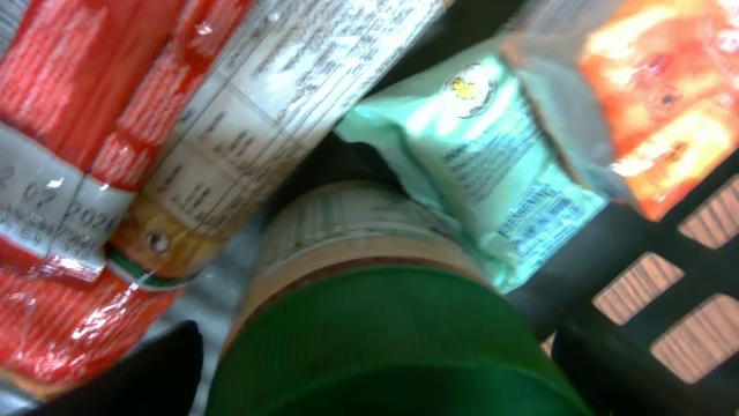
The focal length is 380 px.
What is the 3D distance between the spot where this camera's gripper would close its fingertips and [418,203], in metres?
0.040

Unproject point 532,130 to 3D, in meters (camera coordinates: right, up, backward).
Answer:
(0.042, 0.020, -0.096)

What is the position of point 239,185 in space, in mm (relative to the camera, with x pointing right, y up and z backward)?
(-32, 6, -91)

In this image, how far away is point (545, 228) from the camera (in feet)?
0.368

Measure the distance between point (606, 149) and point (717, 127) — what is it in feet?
0.079

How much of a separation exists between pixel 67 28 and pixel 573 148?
10.6 cm

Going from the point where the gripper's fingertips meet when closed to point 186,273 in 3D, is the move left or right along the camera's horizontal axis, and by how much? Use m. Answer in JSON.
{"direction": "left", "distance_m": 0.048}

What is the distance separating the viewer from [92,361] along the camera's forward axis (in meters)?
0.101

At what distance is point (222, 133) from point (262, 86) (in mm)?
14

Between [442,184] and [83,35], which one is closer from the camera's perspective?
[83,35]

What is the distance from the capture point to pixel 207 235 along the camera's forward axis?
0.310 feet

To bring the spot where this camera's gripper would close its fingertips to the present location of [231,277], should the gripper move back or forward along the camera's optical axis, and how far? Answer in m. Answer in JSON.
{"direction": "forward", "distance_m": 0.034}

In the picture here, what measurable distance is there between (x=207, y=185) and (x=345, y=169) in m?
0.040

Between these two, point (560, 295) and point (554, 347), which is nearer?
point (554, 347)

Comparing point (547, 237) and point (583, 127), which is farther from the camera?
point (547, 237)

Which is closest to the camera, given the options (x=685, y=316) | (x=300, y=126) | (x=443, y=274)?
(x=443, y=274)

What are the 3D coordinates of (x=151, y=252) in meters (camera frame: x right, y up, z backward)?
(-0.053, -0.011, -0.091)

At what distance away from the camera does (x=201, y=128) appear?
83 mm

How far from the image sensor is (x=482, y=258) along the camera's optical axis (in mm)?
114

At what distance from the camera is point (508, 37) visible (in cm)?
8.4

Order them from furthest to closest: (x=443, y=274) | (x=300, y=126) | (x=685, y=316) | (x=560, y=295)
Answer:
1. (x=560, y=295)
2. (x=685, y=316)
3. (x=300, y=126)
4. (x=443, y=274)

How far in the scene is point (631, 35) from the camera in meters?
0.064

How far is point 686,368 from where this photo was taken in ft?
0.340

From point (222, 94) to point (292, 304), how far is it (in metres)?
0.049

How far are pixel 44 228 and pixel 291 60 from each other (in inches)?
2.47

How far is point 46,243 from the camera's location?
3.12 inches

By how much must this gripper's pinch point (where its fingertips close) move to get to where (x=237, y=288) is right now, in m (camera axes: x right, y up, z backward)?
(-0.046, 0.006, -0.036)
